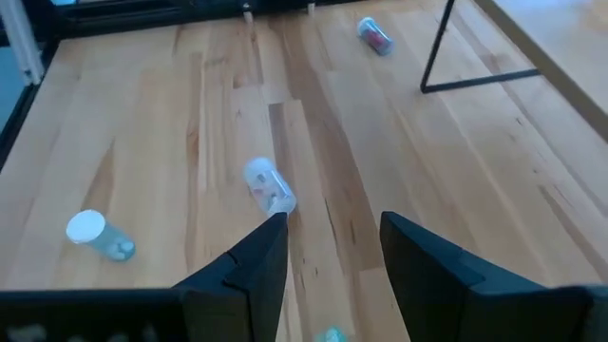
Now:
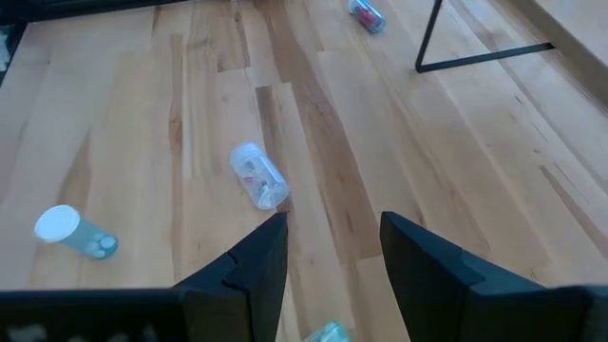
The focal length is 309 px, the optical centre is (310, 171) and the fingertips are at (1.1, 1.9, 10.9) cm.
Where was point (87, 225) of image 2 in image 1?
[111, 229]
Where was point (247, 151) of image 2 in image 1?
[259, 165]
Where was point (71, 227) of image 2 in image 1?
[98, 230]
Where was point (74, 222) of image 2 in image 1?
[101, 226]
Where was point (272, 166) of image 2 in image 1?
[281, 179]
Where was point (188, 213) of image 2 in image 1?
[202, 221]
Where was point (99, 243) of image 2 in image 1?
[119, 246]
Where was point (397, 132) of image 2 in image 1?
[401, 150]
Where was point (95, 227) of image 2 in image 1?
[118, 231]
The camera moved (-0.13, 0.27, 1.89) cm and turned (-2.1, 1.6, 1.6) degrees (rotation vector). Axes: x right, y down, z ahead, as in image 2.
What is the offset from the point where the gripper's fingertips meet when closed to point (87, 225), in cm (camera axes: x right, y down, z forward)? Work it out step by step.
In image 1: (111, 229)
Lens distortion: small
With the camera's turn undone = (111, 229) rotated by (2.1, -1.6, -1.6) degrees = (102, 224)
Shift in x = 102 - 87 = 15 px
Pixels from centre = 102 - 310 = -208 px
Depth = (focal length * move right - pixels from centre * move ahead) / shift = (309 * (-0.13) - (-208) * 1.89) / 15 = (-40.17 - (-393.12)) / 15 = 352.95 / 15 = 23.5 cm
Right of the camera ~ -17.2 cm
Down from the camera ~ 4.2 cm
Offset = (right, down, depth) - fingertips = (-17.2, 4.2, 23.5) - (1.1, 1.9, 10.9) = (-18.3, 2.3, 12.6) cm
If I closed now, would that point be between the fingertips? no
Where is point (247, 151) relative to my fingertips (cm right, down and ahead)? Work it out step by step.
In image 1: (259, 165)
Lens distortion: small
With the camera's turn undone = (259, 165) rotated by (2.1, -1.6, -1.6) degrees = (250, 155)
Shift in y = 155 - 151 = 4 px, too small to triangulate
Estimated depth ~ 29.2 cm
Right of the camera = (x - centre x) * depth / focal length = (247 - 310) * 29.2 / 309 = -6.0 cm
Down from the camera = (y - centre y) * depth / focal length = (151 - 171) * 29.2 / 309 = -1.9 cm
Offset = (right, down, depth) - fingertips = (-6.0, -1.9, 29.2) - (1.1, 1.9, 10.9) = (-7.1, -3.8, 18.3) cm
If I closed now, would that point be between the fingertips? no
